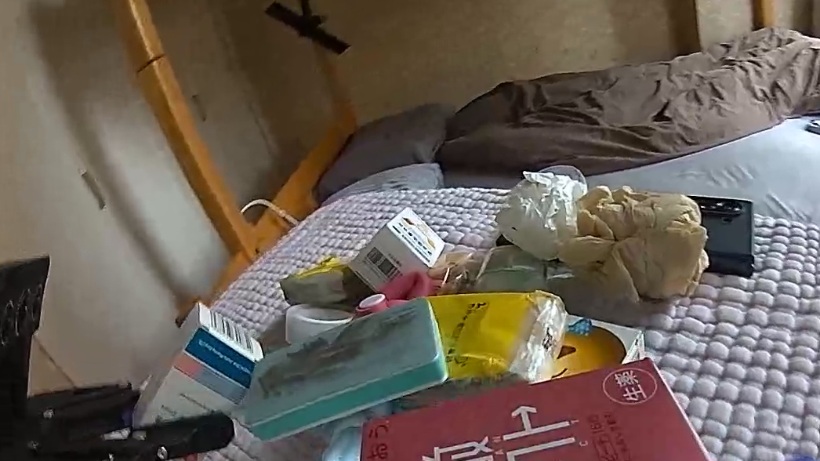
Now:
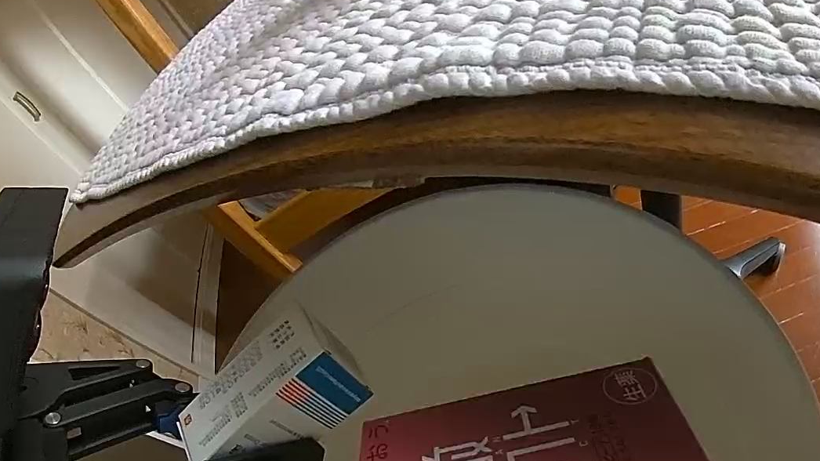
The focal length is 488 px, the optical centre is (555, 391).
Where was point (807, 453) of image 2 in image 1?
out of view
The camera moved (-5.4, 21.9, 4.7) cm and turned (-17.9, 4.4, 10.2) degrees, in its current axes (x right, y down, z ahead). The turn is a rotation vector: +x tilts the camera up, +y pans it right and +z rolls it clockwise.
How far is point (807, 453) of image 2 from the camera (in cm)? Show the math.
Same point in image 1: out of view, so can't triangulate
Depth: about 12.5 cm
